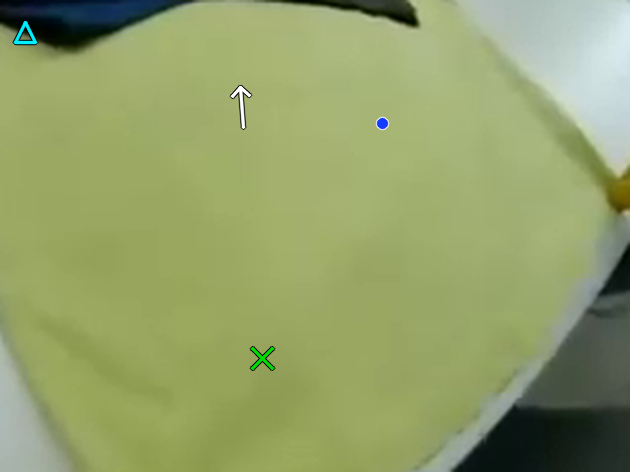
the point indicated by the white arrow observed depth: 19.9 centimetres.
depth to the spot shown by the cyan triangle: 17.1 centimetres.
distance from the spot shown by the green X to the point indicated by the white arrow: 11.1 centimetres.
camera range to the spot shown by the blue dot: 22.8 centimetres.
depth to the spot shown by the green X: 14.5 centimetres.
